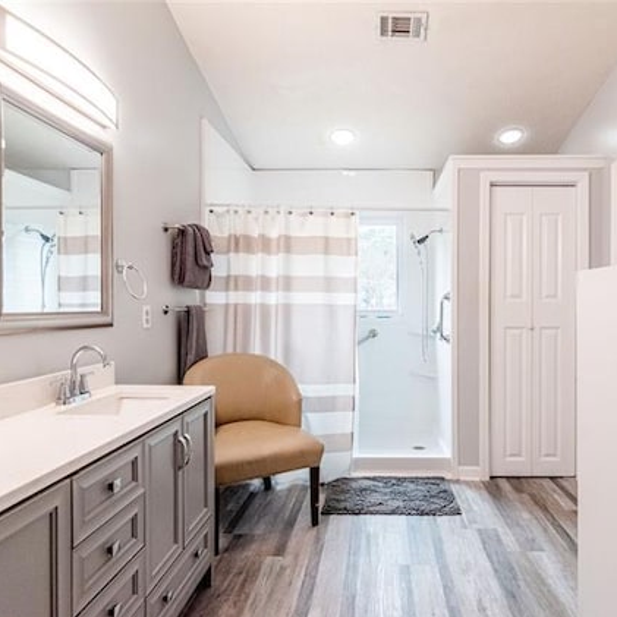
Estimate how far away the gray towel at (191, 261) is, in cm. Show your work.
Edge pixels: (192, 223), (191, 289)
Actual span ≈ 35.1 cm
Span in the image = √((192 - 191)² + (289 - 223)²) = 66 px
Focal length ≈ 450 px
Distance = focal length × actual span / span in the image = 450 × 35.1 / 66 = 239.3 cm
